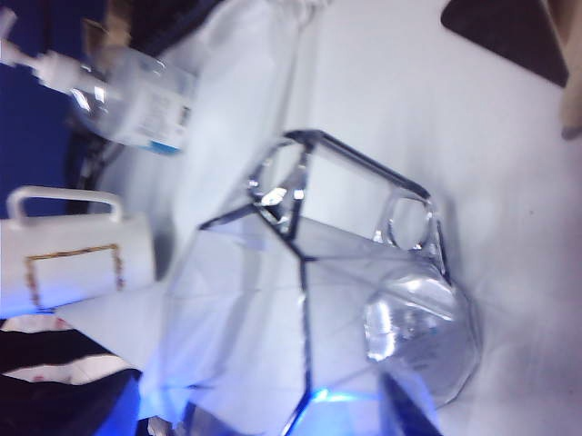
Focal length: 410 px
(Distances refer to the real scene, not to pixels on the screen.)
<question>Compute the norm of the vector from the spot at pixel <338, 54> to the spot at pixel <354, 64>.</question>
<answer>1.9 centimeters</answer>
<question>Check whether the spot at pixel <21, 283> lies at a greater depth than the spot at pixel <165, 244>.
1: No
2: Yes</question>
<answer>1</answer>
<question>depth of the spot at pixel <433, 230>
1: 19.2 centimeters
2: 10.8 centimeters</question>
<answer>1</answer>
<question>What's the camera depth reading for the spot at pixel <354, 64>?
1: 39.1 centimeters
2: 25.2 centimeters</question>
<answer>2</answer>
<question>Next, the distance between the spot at pixel <392, 411> and the spot at pixel <433, 230>.
1: 32.1 centimeters
2: 11.5 centimeters
3: 19.2 centimeters</question>
<answer>2</answer>
<question>The spot at pixel <392, 411> and the spot at pixel <39, 293>: which one is nearer to the camera?
1: the spot at pixel <39, 293>
2: the spot at pixel <392, 411></question>
<answer>2</answer>
<question>Determine whether the spot at pixel <338, 54> is positioned at a distance of less than 54 centimeters from the camera.
1: Yes
2: No</question>
<answer>1</answer>
